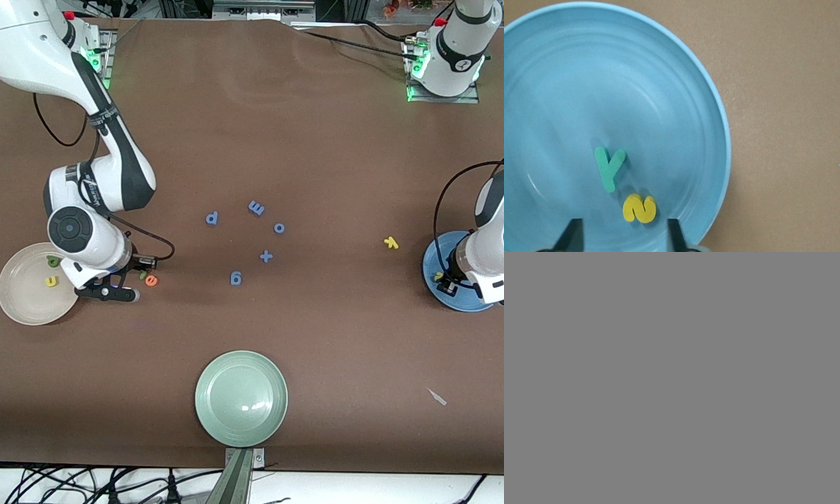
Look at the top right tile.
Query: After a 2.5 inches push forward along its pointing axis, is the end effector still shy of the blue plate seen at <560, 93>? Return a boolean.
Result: False
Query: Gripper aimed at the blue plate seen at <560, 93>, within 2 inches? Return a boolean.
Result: False
